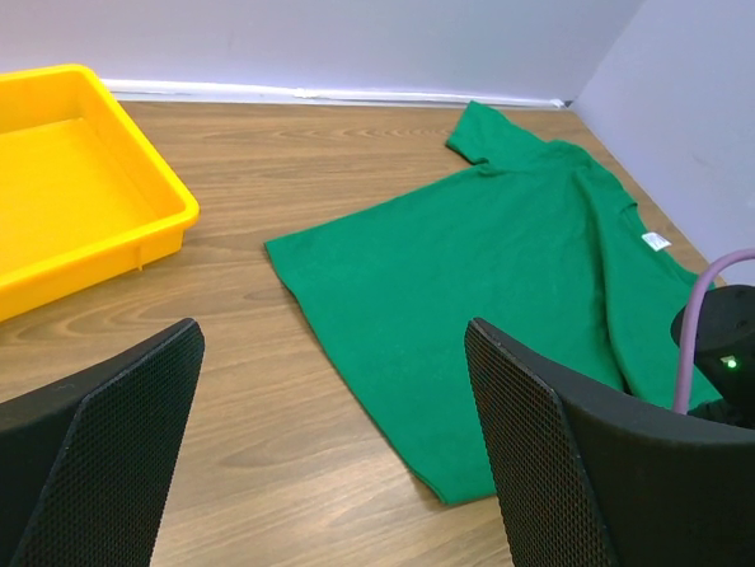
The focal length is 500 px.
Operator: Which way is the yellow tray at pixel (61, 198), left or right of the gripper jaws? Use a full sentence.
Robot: The side of the gripper that the yellow tray at pixel (61, 198) is on is the left.
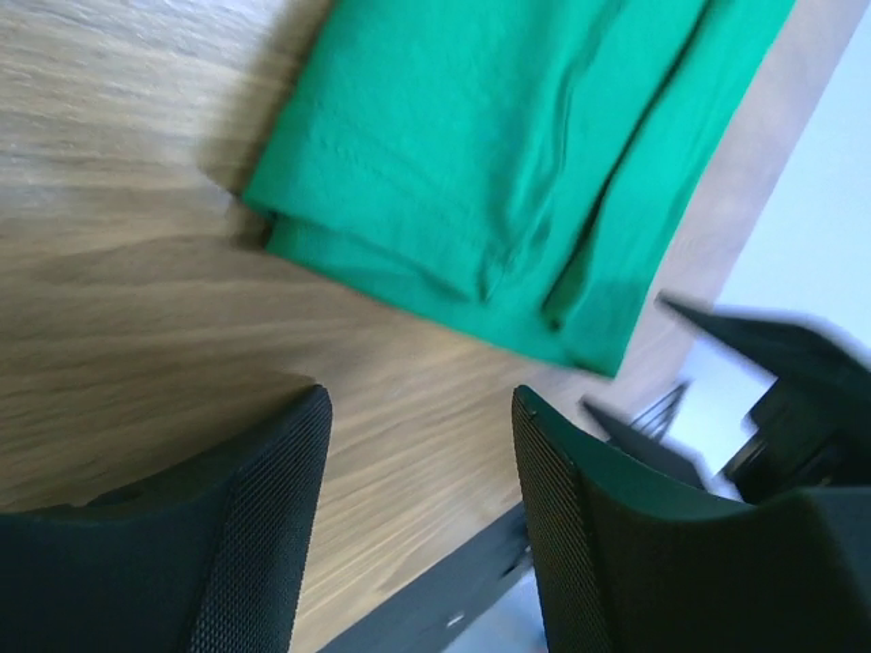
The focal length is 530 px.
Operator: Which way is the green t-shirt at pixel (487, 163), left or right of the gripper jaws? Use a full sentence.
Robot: The side of the gripper that the green t-shirt at pixel (487, 163) is on is the right.
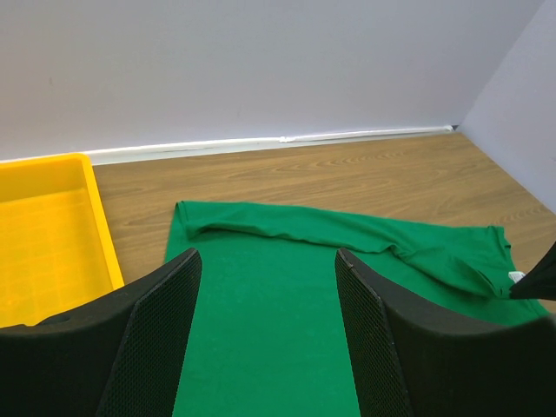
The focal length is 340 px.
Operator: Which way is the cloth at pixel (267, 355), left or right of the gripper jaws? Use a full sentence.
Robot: The side of the gripper that the cloth at pixel (267, 355) is on is the left.
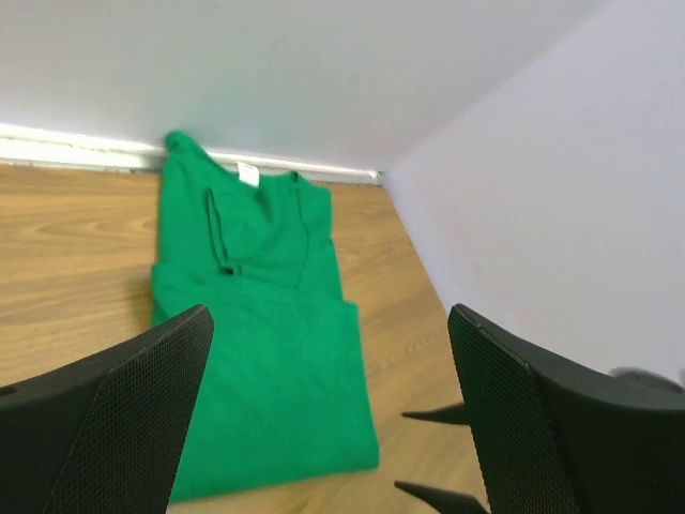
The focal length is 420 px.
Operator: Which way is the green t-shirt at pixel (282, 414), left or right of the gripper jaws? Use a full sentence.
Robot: The side of the gripper that the green t-shirt at pixel (282, 414) is on is the left.
